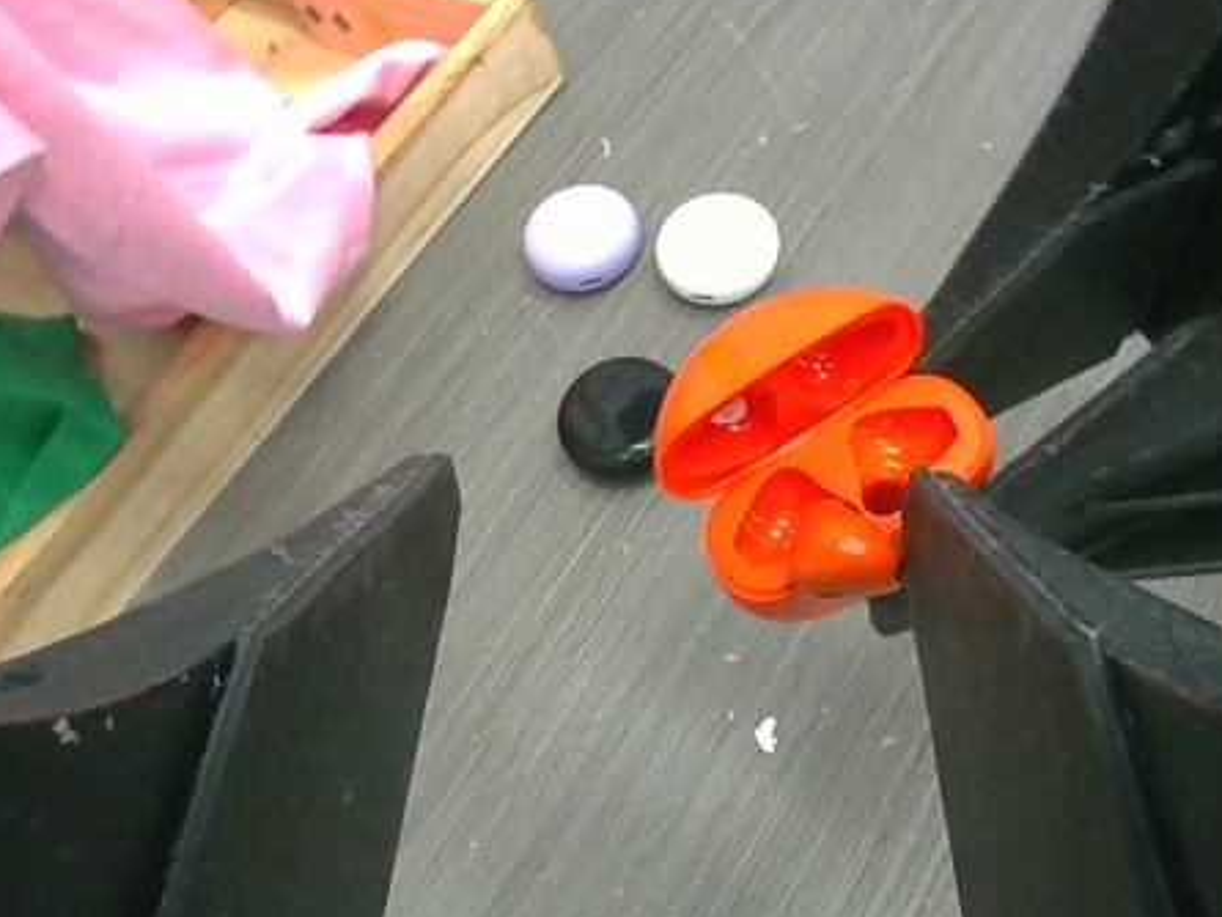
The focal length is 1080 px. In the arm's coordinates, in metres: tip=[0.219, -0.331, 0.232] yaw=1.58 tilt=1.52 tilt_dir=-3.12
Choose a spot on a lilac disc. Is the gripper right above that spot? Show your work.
Lilac disc: at (583, 231)
Spot straight below the gripper: (700, 551)
Offset right in the image ≈ -0.076 m
Offset up in the image ≈ 0.229 m
Image right, in the arm's axes = (cos(yaw), sin(yaw)) = (cos(1.58), sin(1.58)) = (-0.009, 1.000)
Image up, in the arm's axes = (-sin(yaw), cos(yaw)) = (-1.000, -0.009)
Move = offset right × image right + offset up × image up = -0.076 × (-0.009, 1.000) + 0.229 × (-1.000, -0.009) = (-0.228, -0.078) m
Goal = tip + move = (0.219, -0.331) + (-0.228, -0.078) = (-0.009, -0.409) m
Distance to move = √((-0.228)² + (-0.078)²) = 0.241 m
Lined up (within 0.02 m)? 0.241 ≥ 0.02, so no
